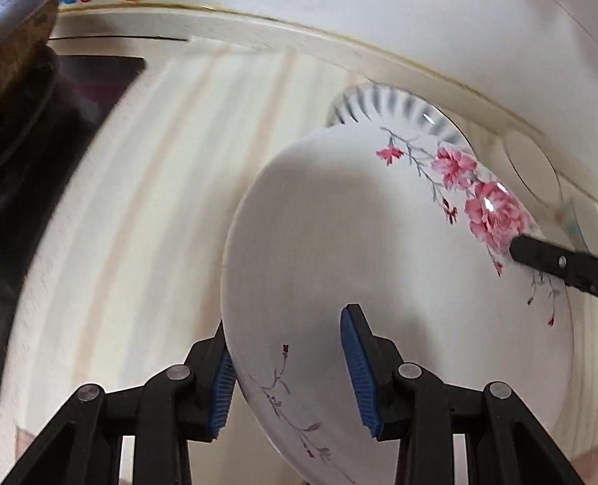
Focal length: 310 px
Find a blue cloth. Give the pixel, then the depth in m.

not in this picture

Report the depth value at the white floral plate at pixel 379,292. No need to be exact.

approx. 0.16 m

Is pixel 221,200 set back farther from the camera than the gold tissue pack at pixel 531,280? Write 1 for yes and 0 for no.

can't see any gold tissue pack

